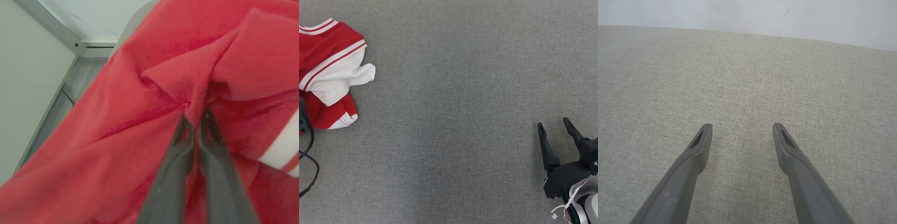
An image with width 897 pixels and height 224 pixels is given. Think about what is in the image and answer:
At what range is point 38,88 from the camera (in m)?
0.714

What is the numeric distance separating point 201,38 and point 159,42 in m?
0.028

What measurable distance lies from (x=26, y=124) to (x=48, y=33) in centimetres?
28.9

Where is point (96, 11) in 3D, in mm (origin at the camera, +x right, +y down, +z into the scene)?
(-153, -291, 610)

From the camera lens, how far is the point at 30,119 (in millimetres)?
724

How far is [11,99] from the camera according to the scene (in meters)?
0.662

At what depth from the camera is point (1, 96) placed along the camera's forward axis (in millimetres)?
639

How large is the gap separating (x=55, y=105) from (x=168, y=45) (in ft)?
2.385

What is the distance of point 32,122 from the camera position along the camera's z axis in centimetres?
73.3

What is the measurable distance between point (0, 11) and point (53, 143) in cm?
59.3

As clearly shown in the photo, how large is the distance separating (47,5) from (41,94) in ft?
0.911

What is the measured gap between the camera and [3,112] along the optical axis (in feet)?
2.159

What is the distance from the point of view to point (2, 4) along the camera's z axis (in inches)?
22.51

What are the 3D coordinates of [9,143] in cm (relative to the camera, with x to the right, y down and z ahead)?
(-40.5, 9.0, 69.1)

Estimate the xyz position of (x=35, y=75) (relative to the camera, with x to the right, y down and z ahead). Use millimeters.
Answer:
(-343, -114, 696)

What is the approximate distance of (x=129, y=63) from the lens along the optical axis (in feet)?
0.444

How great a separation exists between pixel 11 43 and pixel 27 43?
4.0 centimetres

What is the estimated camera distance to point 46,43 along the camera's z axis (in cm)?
68.7
